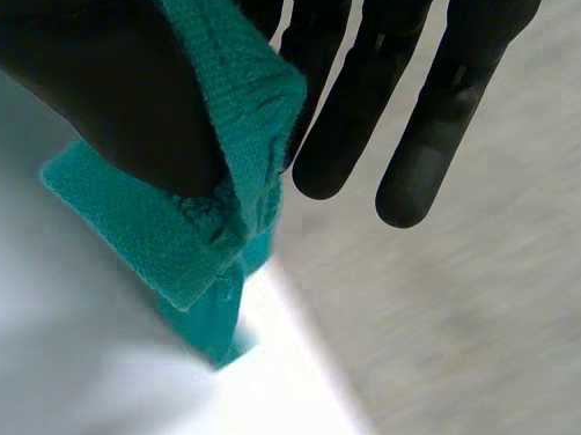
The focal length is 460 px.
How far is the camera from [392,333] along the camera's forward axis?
0.53 m

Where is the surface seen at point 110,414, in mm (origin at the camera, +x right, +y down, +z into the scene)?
(-104, 114, 256)

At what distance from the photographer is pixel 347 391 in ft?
1.79

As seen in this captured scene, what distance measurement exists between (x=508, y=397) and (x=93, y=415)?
1.379 ft

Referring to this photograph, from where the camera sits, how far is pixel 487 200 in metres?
0.50

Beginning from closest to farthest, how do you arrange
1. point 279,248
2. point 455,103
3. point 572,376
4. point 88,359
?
1. point 455,103
2. point 88,359
3. point 572,376
4. point 279,248

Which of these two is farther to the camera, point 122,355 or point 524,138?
point 524,138

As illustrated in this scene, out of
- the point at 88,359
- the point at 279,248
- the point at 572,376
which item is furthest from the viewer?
the point at 279,248

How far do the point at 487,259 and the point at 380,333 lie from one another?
0.14 metres

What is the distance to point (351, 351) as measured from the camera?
0.55 meters

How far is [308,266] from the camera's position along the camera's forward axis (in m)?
0.57

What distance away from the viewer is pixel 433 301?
1.693ft

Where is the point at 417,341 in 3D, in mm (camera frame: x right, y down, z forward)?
(141, 139, 521)

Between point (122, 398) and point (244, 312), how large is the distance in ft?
0.65

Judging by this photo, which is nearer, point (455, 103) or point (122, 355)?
point (455, 103)

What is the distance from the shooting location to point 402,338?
1.728ft

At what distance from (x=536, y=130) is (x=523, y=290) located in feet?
0.55

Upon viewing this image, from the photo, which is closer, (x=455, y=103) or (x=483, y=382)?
(x=455, y=103)

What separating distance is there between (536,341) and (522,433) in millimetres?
96

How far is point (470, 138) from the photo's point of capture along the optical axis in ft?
1.67

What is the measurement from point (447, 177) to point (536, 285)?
14.2 centimetres

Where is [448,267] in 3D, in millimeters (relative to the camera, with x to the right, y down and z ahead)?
(172, 55, 512)

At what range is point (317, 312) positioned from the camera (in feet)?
1.84
